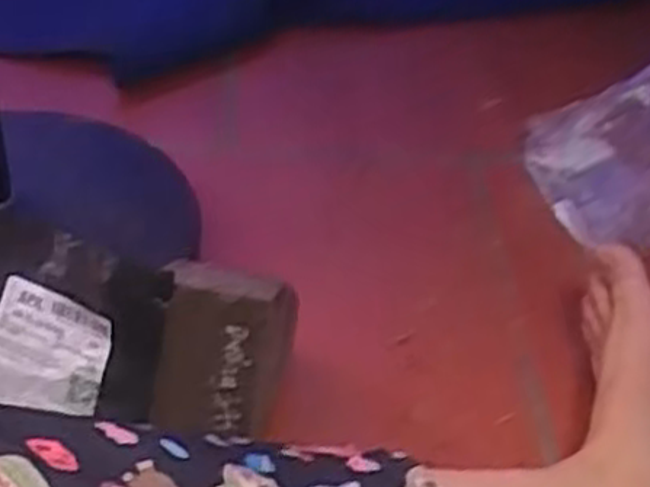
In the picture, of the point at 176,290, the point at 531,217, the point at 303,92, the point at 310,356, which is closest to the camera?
the point at 176,290

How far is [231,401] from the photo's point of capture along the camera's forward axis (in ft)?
1.90

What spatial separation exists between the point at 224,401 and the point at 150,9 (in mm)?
668

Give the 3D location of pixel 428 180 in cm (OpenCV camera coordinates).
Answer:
(8.1, -4.9, 82.7)

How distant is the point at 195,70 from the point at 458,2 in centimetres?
30.7

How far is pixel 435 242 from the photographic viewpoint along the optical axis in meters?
0.77

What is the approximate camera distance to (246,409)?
0.58 m

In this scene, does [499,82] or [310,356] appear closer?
[310,356]

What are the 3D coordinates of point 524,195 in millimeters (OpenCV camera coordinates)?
(155, -37, 821)

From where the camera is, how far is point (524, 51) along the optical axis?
930 millimetres

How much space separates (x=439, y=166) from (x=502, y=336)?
0.18 m

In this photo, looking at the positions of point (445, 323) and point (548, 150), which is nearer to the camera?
point (445, 323)

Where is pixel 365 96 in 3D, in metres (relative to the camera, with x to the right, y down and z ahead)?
(0.034, -0.123, 0.887)

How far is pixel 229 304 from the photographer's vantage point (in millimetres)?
556

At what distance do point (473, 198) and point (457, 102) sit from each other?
0.12 meters

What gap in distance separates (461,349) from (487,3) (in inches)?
19.63

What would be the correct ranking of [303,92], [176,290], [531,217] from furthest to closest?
[303,92], [531,217], [176,290]

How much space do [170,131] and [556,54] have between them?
0.34 meters

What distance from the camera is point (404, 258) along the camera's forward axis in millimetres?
758

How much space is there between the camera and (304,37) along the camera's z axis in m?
0.96

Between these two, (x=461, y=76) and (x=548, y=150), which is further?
(x=461, y=76)

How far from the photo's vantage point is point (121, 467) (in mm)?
401

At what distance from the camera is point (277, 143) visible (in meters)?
0.85
